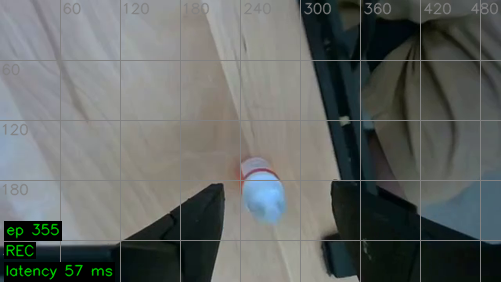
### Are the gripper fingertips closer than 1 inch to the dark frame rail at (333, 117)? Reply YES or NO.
NO

